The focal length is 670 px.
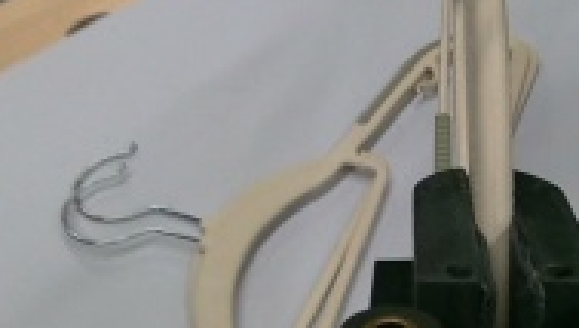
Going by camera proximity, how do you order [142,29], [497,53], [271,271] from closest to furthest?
[497,53], [271,271], [142,29]

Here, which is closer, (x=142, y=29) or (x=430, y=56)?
(x=430, y=56)

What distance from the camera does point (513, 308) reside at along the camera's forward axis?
0.276 ft

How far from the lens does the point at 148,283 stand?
13.17 inches

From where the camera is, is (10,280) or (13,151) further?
(13,151)

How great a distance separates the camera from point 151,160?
390mm

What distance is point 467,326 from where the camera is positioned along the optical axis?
7.7 cm

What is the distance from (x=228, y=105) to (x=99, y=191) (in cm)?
8.9

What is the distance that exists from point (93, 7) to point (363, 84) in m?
0.22

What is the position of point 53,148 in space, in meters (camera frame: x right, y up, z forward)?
(-0.128, 0.008, 0.402)

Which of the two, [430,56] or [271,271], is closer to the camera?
[271,271]

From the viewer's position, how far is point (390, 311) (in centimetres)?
7.5

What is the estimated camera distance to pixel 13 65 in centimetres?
45.3

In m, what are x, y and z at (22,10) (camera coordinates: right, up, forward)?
(-0.189, 0.111, 0.530)

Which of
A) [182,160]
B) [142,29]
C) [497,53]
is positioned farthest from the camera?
[142,29]

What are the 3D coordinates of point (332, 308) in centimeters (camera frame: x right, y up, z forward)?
(2.1, -6.7, 31.0)

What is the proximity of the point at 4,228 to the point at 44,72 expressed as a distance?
4.76 inches

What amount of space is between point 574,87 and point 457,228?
14.02 inches

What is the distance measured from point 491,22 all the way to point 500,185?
0.92 inches

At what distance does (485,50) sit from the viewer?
0.09 metres

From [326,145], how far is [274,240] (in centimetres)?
7.1

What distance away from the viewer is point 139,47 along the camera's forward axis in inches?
18.08

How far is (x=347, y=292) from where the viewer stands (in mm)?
319
